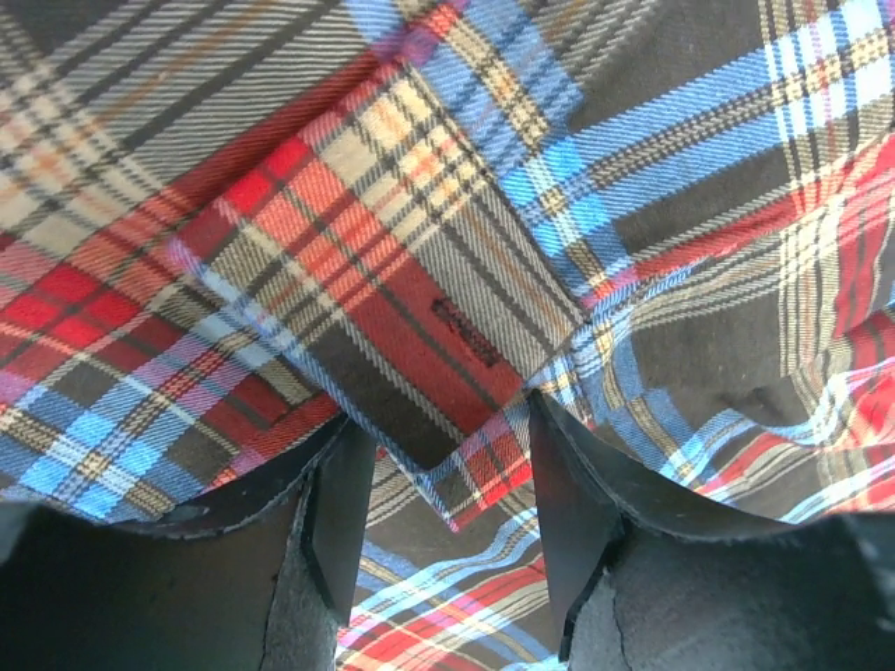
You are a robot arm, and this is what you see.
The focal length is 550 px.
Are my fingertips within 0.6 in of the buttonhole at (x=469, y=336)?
No.
